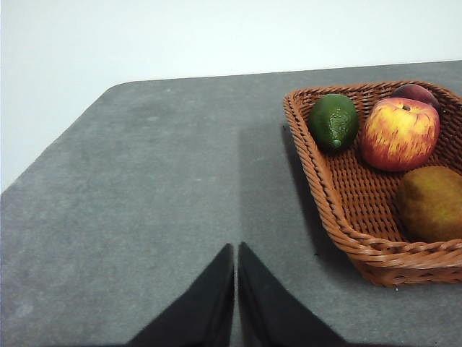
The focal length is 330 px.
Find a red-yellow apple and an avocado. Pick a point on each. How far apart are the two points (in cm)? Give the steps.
Red-yellow apple: pixel (398, 133), depth ~ 30.4 cm
Avocado: pixel (333, 121), depth ~ 35.5 cm
Difference in the image plane ~ 4.8 cm
Depth difference = 35.5 - 30.4 = 5.1 cm
Straight-line distance = sqrt(difference in the image plane**2 + depth difference**2) = sqrt(4.8**2 + 5.1**2) = 7.0 cm
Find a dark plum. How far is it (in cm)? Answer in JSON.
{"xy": [415, 93], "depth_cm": 36.1}
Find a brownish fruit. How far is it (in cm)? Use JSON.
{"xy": [432, 203], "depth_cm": 23.9}
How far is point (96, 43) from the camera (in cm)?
65.9
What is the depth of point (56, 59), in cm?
67.4
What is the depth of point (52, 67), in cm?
68.3
